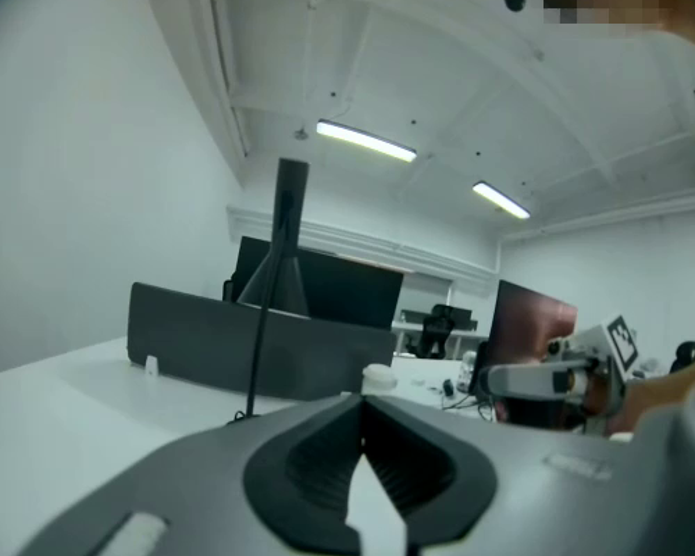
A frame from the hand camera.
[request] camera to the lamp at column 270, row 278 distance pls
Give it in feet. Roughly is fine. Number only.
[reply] 1
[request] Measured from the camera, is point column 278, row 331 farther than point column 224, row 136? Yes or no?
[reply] No.
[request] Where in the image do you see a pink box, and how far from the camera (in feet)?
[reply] Not in the image.
